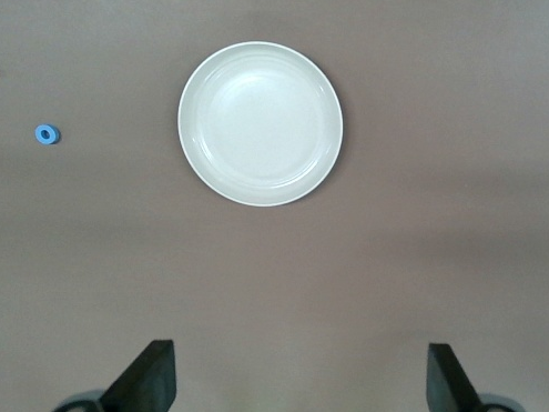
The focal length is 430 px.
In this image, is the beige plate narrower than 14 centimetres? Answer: No
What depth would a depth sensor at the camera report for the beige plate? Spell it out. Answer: Fifty-four centimetres
